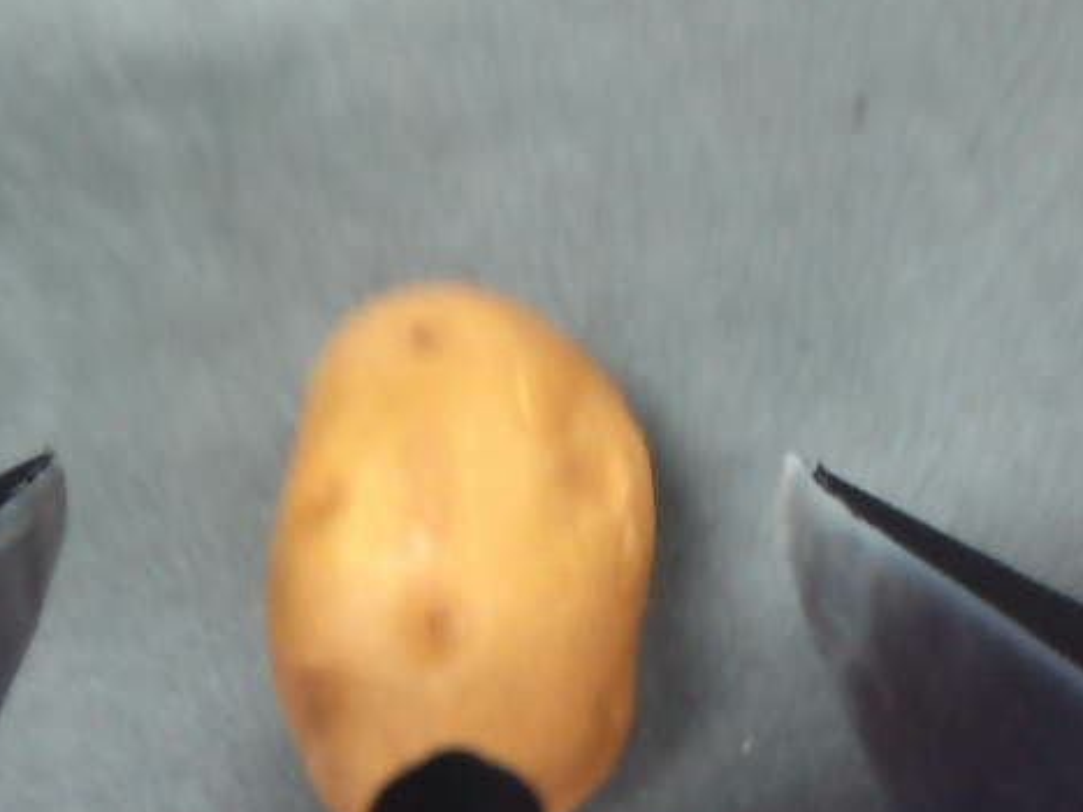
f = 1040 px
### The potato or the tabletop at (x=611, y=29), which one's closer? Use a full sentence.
Of the potato and the tabletop, the one nearer the lens is the potato.

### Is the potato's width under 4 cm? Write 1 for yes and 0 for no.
0

